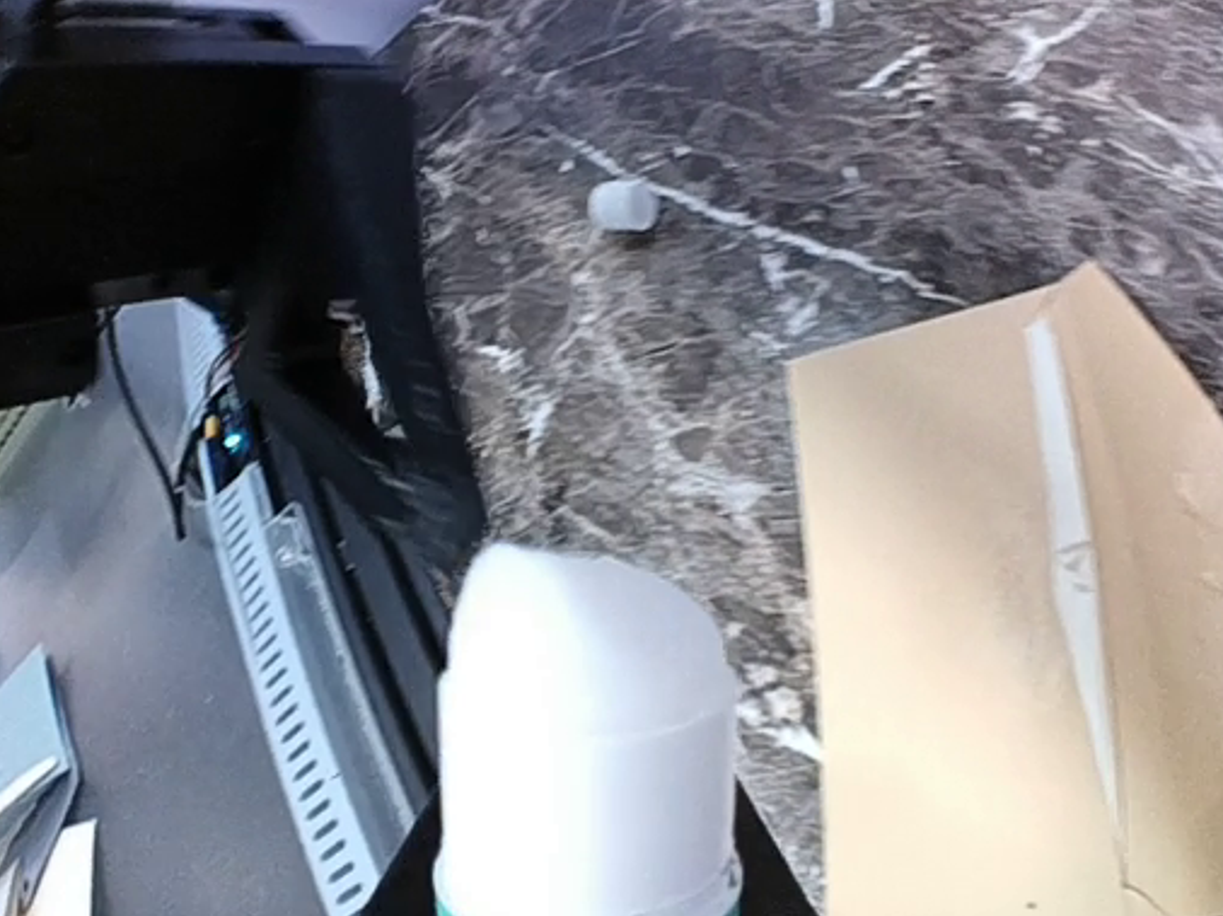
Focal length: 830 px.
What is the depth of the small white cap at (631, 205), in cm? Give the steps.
Actual size ~ 3.3 cm
Endpoints: (588, 205), (658, 205)
Apparent size = 658 - 588 = 70 px
Depth = focal length * actual size / apparent size = 830 * 3.3 / 70 = 39.1 cm
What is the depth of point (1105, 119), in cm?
28.5
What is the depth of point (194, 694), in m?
0.41
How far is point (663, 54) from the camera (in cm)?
44.9
